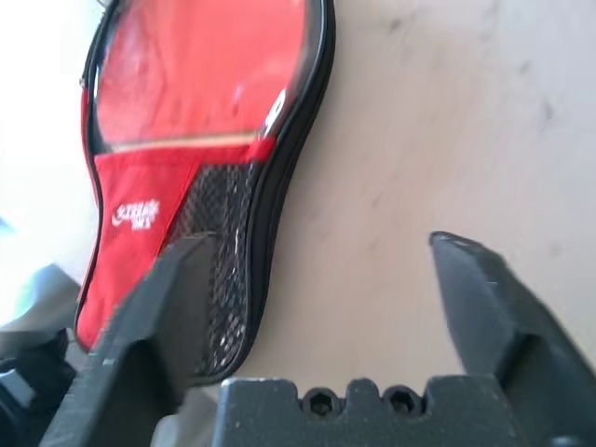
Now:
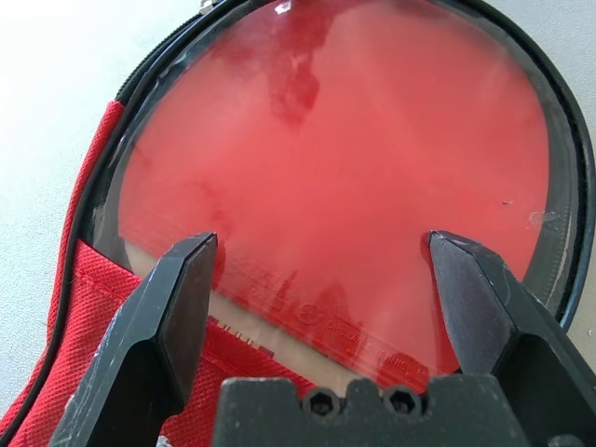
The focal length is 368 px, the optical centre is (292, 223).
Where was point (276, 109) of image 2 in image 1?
[175, 52]
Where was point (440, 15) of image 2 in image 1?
out of view
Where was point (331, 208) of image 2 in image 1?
[221, 82]
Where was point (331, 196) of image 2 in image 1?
[218, 78]
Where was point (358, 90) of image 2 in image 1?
[213, 22]
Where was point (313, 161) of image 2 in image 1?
[203, 66]
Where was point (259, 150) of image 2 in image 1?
[174, 75]
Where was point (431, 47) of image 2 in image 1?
out of view
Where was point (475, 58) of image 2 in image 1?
out of view
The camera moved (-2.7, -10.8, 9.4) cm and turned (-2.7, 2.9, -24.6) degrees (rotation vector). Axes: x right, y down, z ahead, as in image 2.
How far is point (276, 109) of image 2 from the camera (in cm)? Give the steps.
Match in image 1: (175, 52)
Lens distortion: small
With the camera's turn undone = (175, 52) rotated by (2.7, -2.9, 24.6) degrees = (241, -10)
Disparity in y = -10 - 109 = -119 px
Pixels from centre = -10 - 223 = -233 px
Depth = (focal length * move down - pixels from centre * move ahead) / disparity = (368 * (-10.8) - (-233) * 9.4) / (-119) = (-3974.4 - (-2190.2)) / (-119) = -1784.2 / (-119) = 15.0 cm
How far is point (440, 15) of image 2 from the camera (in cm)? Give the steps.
Match in image 1: out of view, so can't triangulate
Depth ~ 15.4 cm
